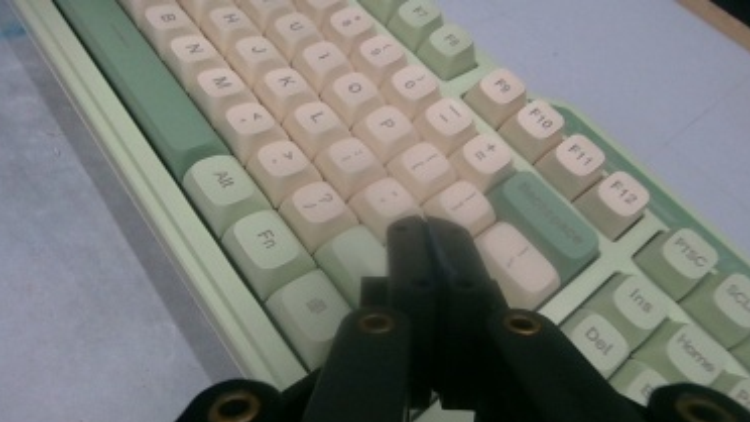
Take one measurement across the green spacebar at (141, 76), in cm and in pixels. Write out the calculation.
Physical size ≈ 1.7 cm
Edge pixels: (117, 94), (160, 63)
Size in pixels = √((160 − 117)² + (94 − 63)²) = 53 px
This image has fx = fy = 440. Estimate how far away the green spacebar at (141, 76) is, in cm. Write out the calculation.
Depth = focal length × physical size / size in pixels = 440 × 1.7 / 53 = 14.1 cm
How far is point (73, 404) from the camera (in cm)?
11.4
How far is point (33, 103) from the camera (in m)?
0.160
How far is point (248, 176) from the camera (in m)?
0.131
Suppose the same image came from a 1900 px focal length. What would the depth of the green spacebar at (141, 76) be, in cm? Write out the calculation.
Depth = focal length × physical size / size in pixels = 1900 × 1.7 / 53 = 60.9 cm
